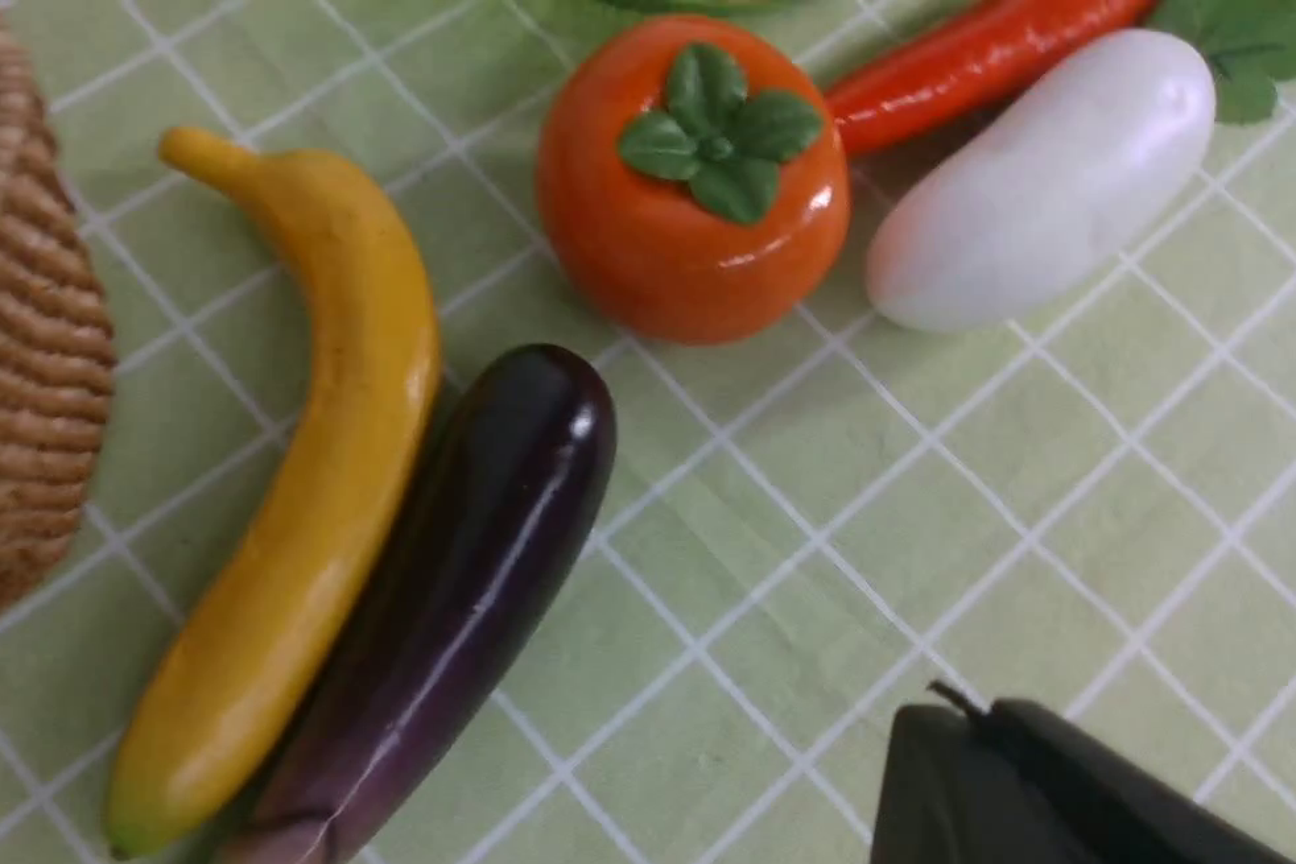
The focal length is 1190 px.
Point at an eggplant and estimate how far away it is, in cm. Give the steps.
Pixel: (444, 581)
Edges: (340, 634), (479, 708)
Size in the image = √((479 − 340)² + (708 − 634)²) = 157 px
Actual size ≈ 3.6 cm
Depth = focal length × actual size ÷ size in the image = 1190 × 3.6 ÷ 157 = 27.3 cm
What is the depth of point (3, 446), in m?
0.228
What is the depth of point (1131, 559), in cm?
35.0
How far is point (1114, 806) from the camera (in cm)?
9.5
